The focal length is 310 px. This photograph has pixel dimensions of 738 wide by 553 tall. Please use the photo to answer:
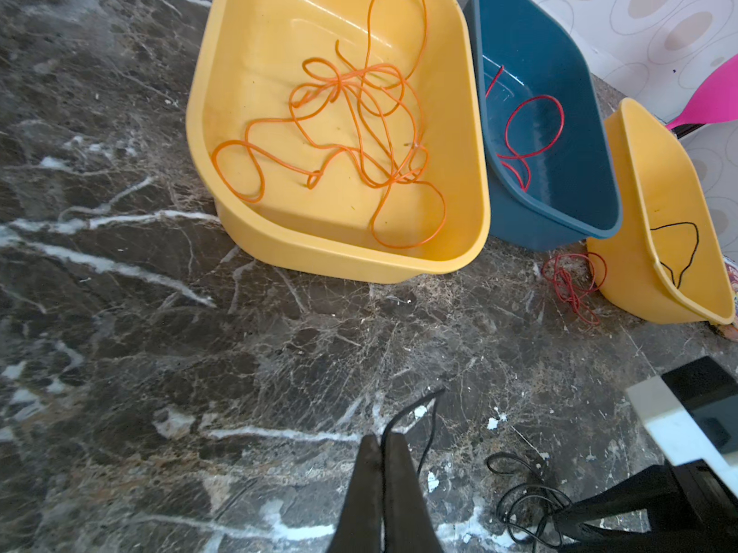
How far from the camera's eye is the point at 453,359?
0.748ft

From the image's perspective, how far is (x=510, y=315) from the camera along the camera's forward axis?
0.265m

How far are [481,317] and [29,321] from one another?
0.265 meters

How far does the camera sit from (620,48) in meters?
0.514

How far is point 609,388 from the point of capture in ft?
0.963

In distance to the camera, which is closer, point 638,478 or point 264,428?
point 264,428

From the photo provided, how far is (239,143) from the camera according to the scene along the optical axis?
7.76 inches

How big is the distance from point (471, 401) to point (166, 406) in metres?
0.189

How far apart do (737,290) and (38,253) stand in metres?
0.735

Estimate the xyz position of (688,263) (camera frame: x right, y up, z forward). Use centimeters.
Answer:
(38.6, 1.4, 35.7)

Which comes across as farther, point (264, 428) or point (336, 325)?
point (336, 325)

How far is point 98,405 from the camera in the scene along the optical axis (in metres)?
0.143

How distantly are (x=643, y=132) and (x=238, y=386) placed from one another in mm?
534

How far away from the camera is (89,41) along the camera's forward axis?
186 millimetres

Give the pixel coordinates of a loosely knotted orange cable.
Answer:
[347,84]

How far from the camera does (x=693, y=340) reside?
39.3 cm

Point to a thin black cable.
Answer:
(412, 407)

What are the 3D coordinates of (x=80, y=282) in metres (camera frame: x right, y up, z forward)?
(-0.137, -0.003, 0.153)

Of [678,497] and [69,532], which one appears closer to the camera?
[69,532]
